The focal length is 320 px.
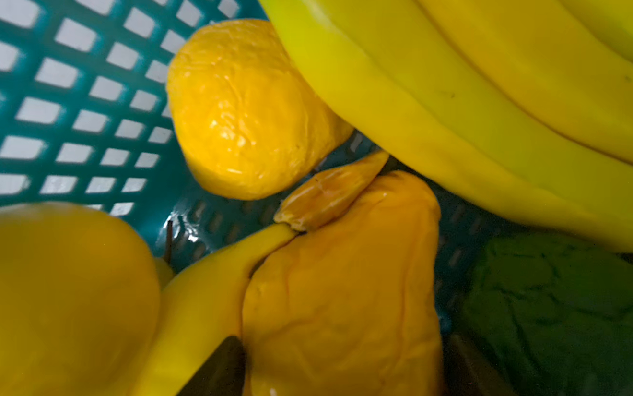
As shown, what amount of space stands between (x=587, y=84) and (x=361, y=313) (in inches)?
3.59

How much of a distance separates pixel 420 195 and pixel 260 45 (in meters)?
0.063

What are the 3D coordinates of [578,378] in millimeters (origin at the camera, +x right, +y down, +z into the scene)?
(65, 41, 77)

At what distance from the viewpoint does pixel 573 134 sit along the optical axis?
0.308 feet

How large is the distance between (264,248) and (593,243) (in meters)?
0.108

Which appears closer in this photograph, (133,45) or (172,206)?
(133,45)

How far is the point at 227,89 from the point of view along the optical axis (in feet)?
0.284

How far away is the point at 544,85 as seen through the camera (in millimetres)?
87

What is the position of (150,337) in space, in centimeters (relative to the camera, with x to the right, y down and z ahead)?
(-4.4, 3.4, 9.4)

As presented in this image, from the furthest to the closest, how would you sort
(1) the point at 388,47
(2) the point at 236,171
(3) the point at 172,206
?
(3) the point at 172,206 > (2) the point at 236,171 > (1) the point at 388,47

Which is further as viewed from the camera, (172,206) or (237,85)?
(172,206)

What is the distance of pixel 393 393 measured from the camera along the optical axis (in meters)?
0.081

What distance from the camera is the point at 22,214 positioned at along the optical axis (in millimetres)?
88

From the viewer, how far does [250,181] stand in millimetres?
97

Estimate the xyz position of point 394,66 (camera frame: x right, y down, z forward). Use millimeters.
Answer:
(20, -31, 77)

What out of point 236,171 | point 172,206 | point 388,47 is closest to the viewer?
point 388,47

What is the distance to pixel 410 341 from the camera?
8.4cm

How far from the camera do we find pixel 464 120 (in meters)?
0.087

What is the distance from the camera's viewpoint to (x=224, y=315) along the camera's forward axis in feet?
0.316

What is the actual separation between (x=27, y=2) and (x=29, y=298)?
62 millimetres

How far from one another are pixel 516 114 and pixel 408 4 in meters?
0.046

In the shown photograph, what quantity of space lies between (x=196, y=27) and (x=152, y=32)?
0.017m
